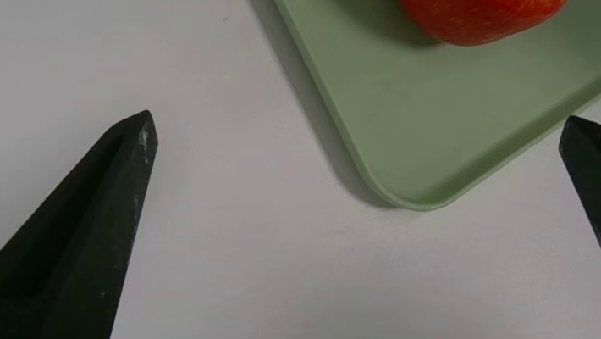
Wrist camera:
What's the as-the-crow-flies distance from the spot at (179, 43) to the spot at (300, 39)?
Options: 3.4 inches | 2.0 inches
Answer: 2.0 inches
Work out how far the spot at (300, 39) is from the camera's viewpoint.
Options: 4.3 inches | 9.2 inches
Answer: 9.2 inches
Where along the depth axis is the spot at (340, 121), counting from the camera?
Options: 14.1 inches | 9.4 inches
Answer: 9.4 inches
5 inches: is the spot at (179, 43) farther than that from the camera?
Options: Yes | No
Answer: Yes
Could you tell me how far apart the spot at (340, 121) and the spot at (573, 277) really are?
Options: 6.5 inches | 4.3 inches
Answer: 6.5 inches
Estimate how far from the lens the spot at (460, 287) is.
Options: 1.1 inches | 10.5 inches | 4.9 inches | 2.3 inches
Answer: 10.5 inches
